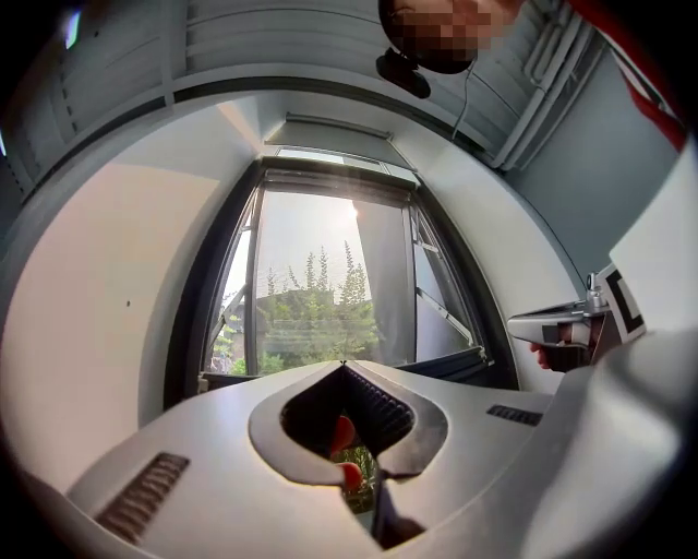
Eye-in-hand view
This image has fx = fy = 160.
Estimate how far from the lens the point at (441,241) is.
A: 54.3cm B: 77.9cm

A

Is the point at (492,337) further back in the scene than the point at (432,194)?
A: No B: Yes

A

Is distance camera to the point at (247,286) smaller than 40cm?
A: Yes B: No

B

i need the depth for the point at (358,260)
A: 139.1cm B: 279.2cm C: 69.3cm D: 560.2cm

C

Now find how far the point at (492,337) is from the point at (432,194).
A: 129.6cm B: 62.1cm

B

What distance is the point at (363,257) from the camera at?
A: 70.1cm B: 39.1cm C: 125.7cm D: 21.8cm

A

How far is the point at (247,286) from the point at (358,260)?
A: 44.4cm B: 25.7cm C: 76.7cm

A

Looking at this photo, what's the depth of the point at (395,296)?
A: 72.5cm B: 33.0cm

A

